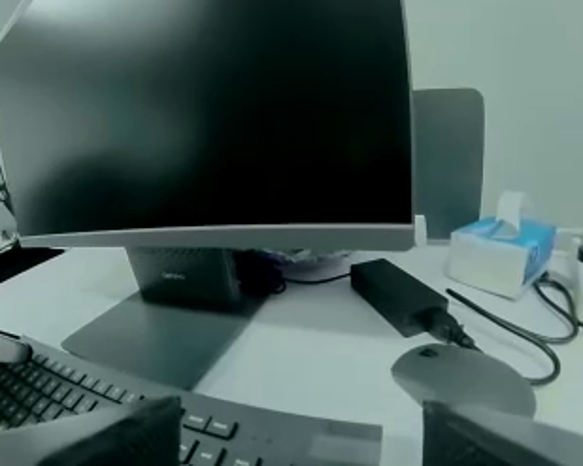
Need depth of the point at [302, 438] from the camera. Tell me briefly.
From where the picture was taken, the point at [302, 438] is about 14.6 centimeters away.
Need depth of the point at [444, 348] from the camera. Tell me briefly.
From where the picture was taken, the point at [444, 348] is about 20.4 centimeters away.
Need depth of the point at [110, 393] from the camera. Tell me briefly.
From where the picture was taken, the point at [110, 393] is about 18.1 centimeters away.
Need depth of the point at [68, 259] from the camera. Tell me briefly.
From where the picture was taken, the point at [68, 259] is about 67.9 centimeters away.
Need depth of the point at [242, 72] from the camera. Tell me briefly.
From where the picture was taken, the point at [242, 72] is about 16.7 centimeters away.
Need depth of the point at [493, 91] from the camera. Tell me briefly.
From where the picture was taken, the point at [493, 91] is about 40.6 centimeters away.
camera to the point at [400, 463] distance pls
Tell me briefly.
The distance from the camera to the point at [400, 463] is 13.7 centimeters.
